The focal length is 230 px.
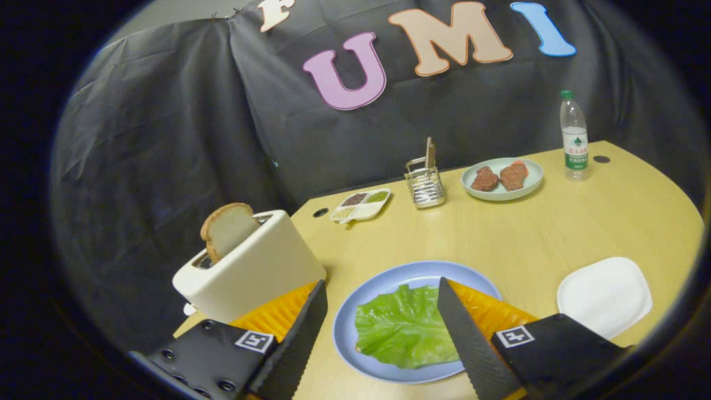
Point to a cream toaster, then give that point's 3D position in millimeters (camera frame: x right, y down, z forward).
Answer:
(249, 271), at (-142, 106, 261)

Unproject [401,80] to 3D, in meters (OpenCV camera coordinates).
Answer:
(0.146, -0.476, 0.665)

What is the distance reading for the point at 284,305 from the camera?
108mm

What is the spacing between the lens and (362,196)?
2.290ft

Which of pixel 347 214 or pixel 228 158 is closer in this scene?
pixel 347 214

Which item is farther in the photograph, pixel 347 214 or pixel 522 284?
pixel 347 214

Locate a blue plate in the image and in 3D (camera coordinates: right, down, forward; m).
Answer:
(366,298), at (0.011, 0.159, 0.289)

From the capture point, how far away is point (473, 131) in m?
0.669

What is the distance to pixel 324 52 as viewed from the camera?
0.693 metres

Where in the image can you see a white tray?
(604,295)

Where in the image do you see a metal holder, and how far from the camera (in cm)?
[425, 183], 51.3 cm

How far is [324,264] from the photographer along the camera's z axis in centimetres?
46.2

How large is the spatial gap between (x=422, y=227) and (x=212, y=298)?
40.4 centimetres

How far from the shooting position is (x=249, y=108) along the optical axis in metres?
0.878

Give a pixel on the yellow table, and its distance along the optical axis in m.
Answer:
[544,236], 0.261 m

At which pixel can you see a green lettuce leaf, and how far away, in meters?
[403,327], 0.223 meters

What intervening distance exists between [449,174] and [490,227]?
321mm

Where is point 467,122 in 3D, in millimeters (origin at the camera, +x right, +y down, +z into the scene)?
(376, -307, 660)

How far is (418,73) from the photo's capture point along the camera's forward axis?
0.630m

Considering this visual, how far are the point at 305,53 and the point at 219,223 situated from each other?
0.840 metres

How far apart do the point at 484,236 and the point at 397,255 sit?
162 millimetres

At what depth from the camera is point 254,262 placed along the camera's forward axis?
0.270 m
